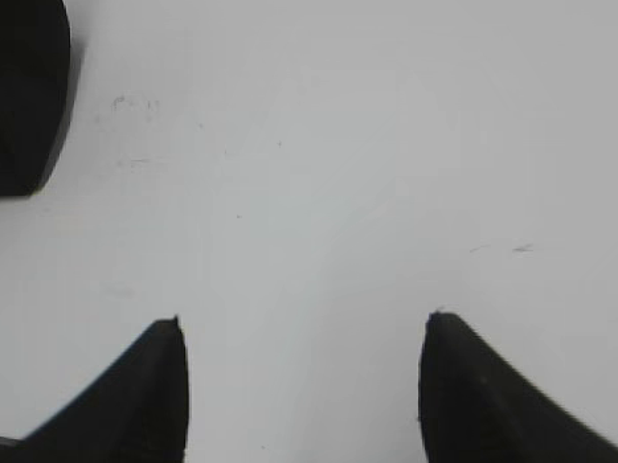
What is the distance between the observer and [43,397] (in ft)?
1.16

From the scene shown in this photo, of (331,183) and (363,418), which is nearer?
(363,418)

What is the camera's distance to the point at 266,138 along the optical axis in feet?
1.46

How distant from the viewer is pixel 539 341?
0.36 m

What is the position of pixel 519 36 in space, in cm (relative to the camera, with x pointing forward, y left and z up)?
(48.9, -15.8, 14.6)

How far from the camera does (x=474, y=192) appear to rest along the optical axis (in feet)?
1.36

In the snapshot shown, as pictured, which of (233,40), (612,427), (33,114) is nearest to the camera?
(612,427)

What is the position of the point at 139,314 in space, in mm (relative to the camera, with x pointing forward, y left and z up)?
(379, 98, -48)

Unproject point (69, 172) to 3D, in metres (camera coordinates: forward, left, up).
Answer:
(0.435, 0.159, 0.039)

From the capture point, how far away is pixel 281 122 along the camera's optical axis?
45.3 centimetres

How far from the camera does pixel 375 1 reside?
1.691ft

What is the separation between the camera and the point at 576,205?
1.334 ft

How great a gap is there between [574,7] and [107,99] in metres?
0.36

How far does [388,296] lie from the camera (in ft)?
1.24

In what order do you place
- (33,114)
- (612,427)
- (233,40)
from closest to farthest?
(612,427)
(33,114)
(233,40)

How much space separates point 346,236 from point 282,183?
0.190 feet

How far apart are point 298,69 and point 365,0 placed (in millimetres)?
91

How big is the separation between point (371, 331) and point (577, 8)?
0.32m

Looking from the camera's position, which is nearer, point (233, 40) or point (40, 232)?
point (40, 232)

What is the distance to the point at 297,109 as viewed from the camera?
45.9 centimetres

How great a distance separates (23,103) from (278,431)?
0.799 feet

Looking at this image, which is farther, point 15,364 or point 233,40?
point 233,40

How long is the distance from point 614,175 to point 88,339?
33.9 cm
